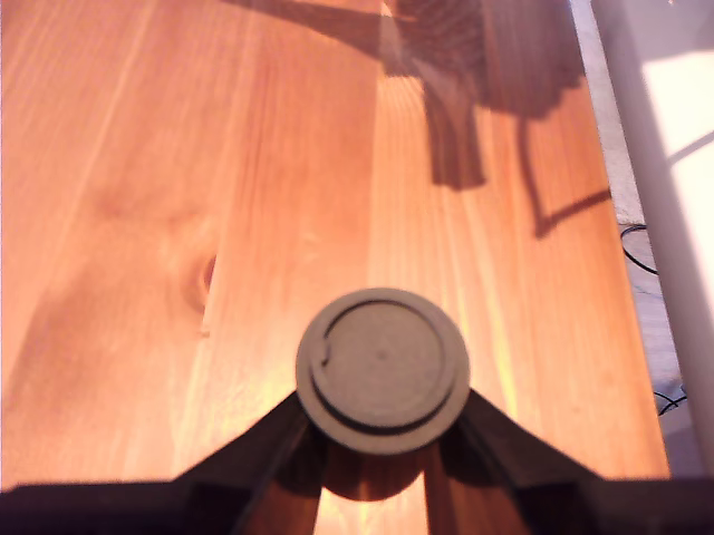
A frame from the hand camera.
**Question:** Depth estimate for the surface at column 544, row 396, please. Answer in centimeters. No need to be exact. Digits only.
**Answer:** 15

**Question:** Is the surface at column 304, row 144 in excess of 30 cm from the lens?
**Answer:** no

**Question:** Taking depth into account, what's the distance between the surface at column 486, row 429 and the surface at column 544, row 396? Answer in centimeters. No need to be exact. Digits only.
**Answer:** 6

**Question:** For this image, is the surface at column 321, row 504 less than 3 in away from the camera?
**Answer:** no

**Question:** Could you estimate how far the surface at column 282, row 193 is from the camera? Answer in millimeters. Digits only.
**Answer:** 171

